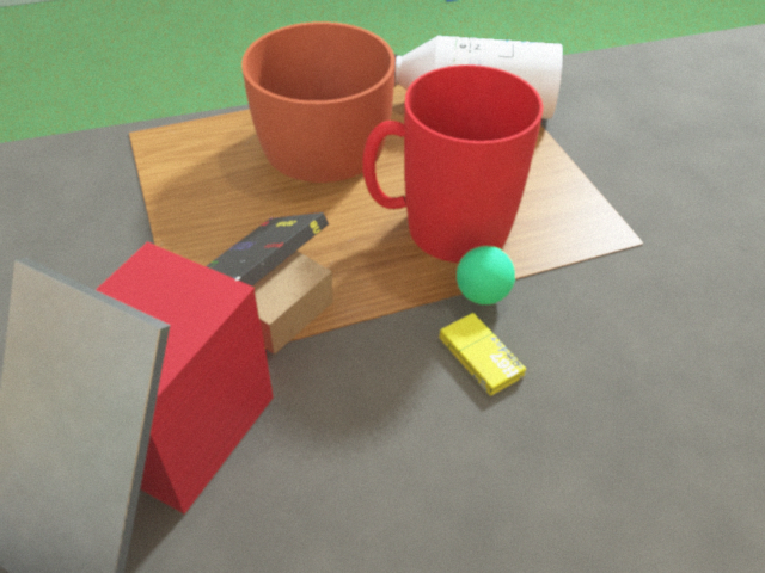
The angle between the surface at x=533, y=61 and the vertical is 62 degrees.
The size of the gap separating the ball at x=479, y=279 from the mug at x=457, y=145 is 1.0 centimetres.
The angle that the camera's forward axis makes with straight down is 42 degrees.
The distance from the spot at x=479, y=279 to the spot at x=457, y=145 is 9.7 centimetres.
